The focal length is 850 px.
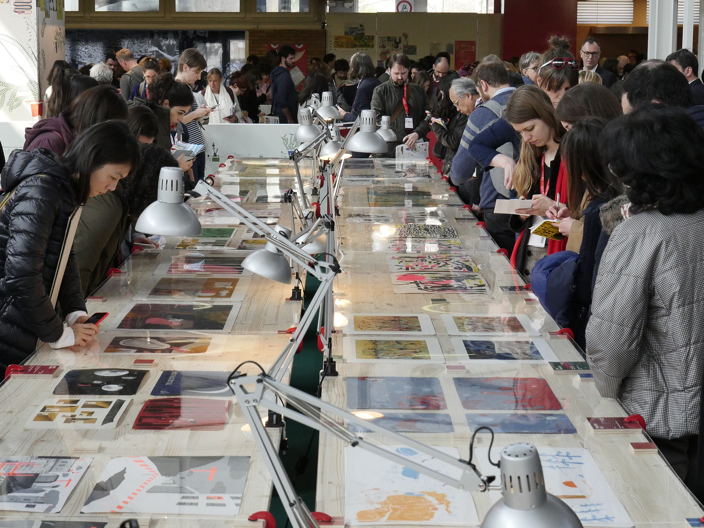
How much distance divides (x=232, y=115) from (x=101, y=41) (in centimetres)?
866

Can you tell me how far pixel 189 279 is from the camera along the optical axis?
364 cm

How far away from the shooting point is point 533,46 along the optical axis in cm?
1607

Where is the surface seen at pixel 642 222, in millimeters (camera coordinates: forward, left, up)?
(2137, -723, 104)

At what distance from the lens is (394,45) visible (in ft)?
53.5

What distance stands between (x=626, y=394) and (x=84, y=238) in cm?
222

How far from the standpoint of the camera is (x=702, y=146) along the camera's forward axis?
83.1 inches

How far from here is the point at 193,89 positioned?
8.16 meters

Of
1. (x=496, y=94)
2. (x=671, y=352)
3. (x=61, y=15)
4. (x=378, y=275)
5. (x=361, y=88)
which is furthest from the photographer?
(x=61, y=15)

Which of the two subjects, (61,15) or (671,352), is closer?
(671,352)

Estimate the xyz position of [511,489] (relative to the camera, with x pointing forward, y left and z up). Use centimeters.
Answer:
(91, -17, -24)

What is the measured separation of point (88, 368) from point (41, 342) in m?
0.28

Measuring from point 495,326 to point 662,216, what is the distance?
0.96 m

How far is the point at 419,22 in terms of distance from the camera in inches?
635

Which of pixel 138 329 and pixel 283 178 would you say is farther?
pixel 283 178

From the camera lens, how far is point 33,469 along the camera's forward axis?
6.35 feet

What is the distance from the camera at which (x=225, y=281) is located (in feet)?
11.9

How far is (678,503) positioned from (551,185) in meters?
2.16

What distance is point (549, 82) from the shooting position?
5027 mm

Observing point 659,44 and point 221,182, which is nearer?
point 221,182

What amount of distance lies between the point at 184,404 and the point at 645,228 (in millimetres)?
1290

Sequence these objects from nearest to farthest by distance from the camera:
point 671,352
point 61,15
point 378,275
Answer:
point 671,352 → point 378,275 → point 61,15

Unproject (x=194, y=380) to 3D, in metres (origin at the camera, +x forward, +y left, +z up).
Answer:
(2.50, 0.46, -0.34)
